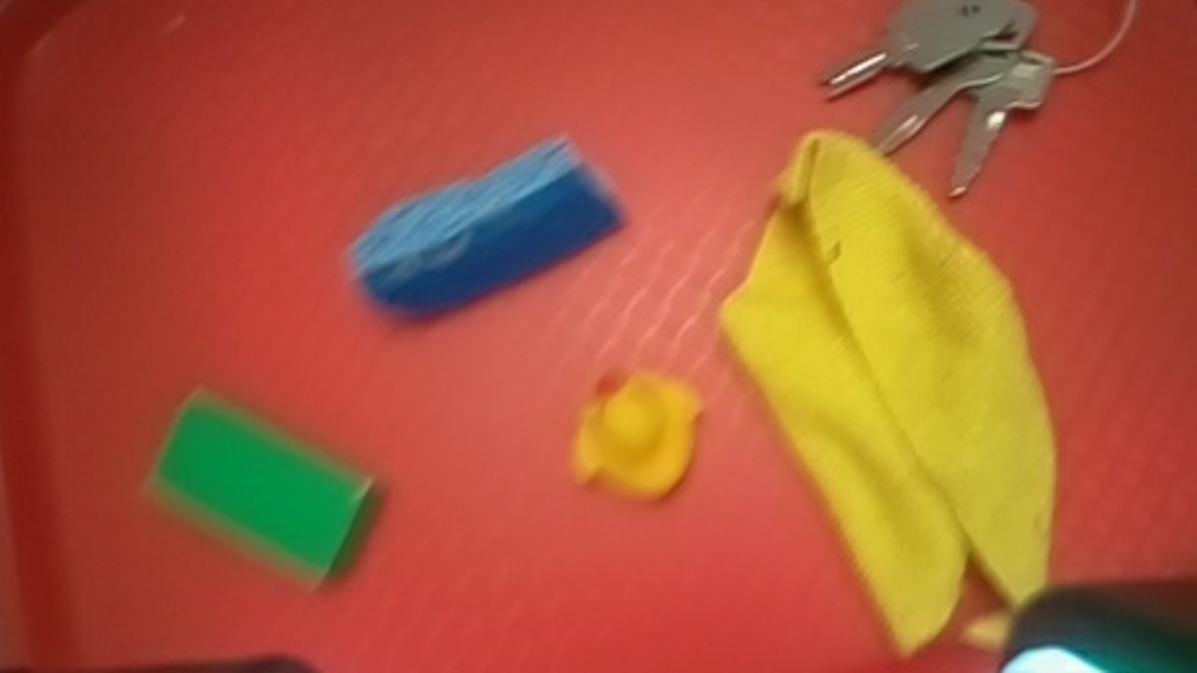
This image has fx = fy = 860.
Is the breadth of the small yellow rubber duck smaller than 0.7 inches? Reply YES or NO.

NO

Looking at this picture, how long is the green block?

about 2.4 inches

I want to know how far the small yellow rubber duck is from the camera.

about 9.0 inches

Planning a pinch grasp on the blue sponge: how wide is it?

about 1.2 inches

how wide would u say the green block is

about 1.3 inches

